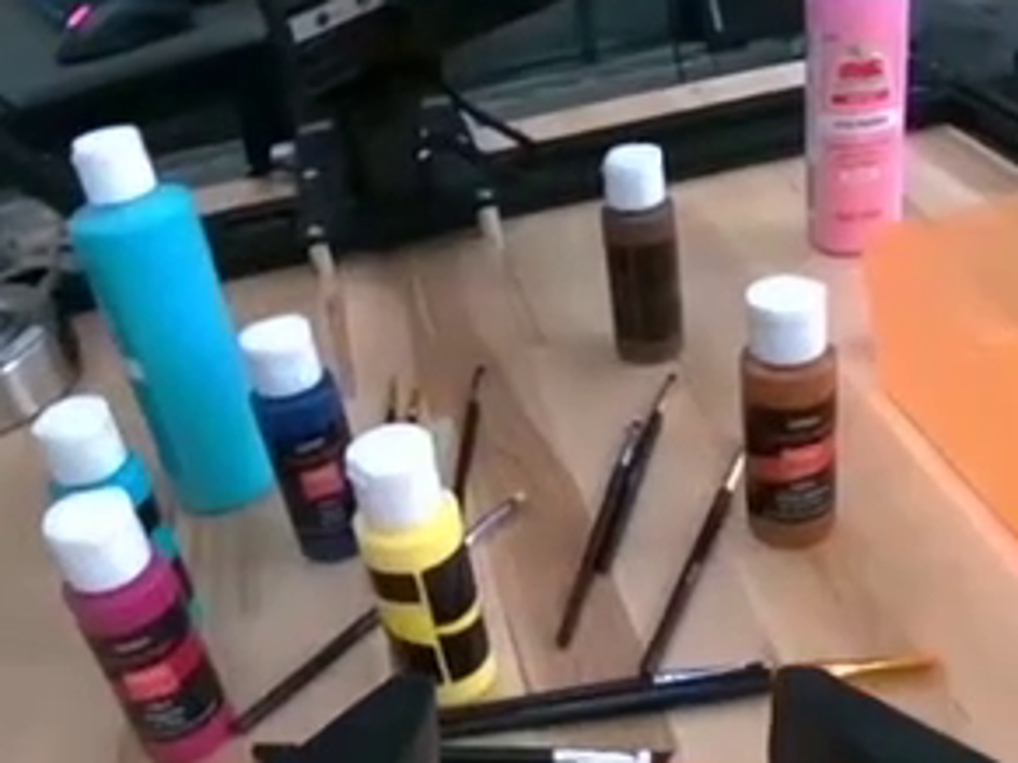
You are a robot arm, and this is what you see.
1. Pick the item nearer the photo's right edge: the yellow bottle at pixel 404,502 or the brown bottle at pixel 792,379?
the brown bottle
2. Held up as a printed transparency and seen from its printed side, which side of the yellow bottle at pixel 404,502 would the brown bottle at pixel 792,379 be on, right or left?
right
